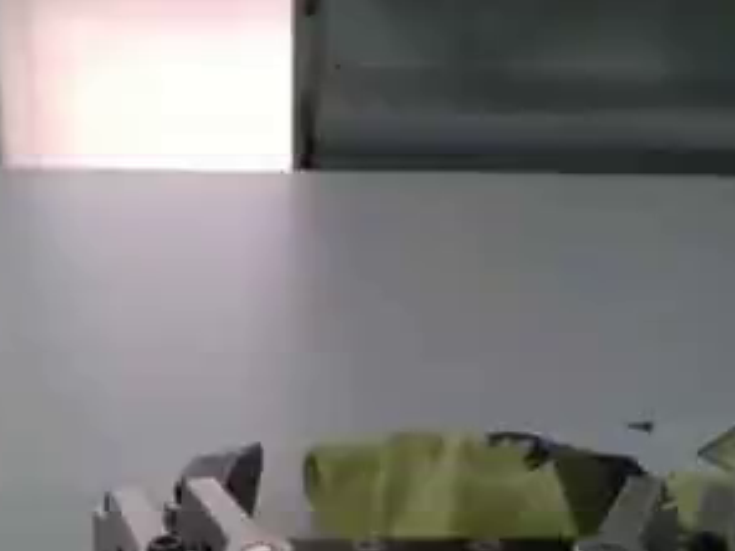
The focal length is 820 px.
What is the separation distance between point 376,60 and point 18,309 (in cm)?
121.1

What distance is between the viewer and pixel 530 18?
59.85 inches

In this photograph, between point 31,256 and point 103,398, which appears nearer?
point 103,398

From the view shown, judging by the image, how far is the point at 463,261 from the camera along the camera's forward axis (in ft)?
1.606

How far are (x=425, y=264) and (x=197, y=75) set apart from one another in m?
1.359

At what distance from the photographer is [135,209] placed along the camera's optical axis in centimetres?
55.7

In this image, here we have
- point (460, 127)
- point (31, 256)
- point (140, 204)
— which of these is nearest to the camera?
point (31, 256)

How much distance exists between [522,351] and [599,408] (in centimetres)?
5.5

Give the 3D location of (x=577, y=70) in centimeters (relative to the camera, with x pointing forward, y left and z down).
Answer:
(156.8, -40.2, -39.3)

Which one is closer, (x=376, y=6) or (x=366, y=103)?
(x=366, y=103)

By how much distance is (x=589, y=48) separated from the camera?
155.1 cm

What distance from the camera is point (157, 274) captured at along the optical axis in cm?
45.6

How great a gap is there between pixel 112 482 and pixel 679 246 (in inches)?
15.35

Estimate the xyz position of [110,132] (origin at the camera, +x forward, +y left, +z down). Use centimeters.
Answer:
(175.6, 55.4, -30.8)

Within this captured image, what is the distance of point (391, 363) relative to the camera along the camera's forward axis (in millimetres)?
370

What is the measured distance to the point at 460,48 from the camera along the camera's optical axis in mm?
1530

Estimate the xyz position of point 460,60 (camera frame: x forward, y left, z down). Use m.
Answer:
(1.542, -0.175, -0.405)

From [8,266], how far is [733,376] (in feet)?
1.242

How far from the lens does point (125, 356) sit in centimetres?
36.5

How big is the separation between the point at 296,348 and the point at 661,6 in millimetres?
1402

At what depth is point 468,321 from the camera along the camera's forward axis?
0.411 m

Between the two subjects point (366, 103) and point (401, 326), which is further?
point (366, 103)

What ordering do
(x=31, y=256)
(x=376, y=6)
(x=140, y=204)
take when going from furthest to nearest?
(x=376, y=6)
(x=140, y=204)
(x=31, y=256)
